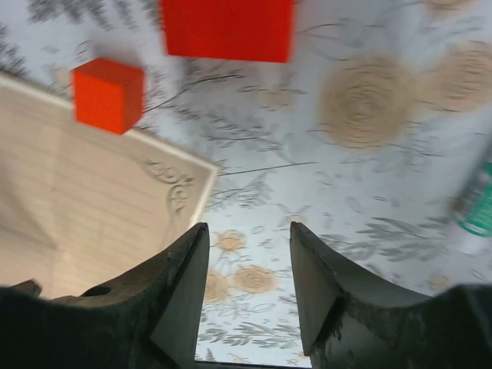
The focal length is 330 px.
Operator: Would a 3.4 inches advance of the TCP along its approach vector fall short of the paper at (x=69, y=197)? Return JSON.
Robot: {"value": false}
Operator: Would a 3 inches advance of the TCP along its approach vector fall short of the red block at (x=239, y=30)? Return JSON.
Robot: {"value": false}
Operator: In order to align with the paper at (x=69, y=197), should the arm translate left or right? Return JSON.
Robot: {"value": "left"}
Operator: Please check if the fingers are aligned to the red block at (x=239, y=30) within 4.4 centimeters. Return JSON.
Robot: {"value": false}
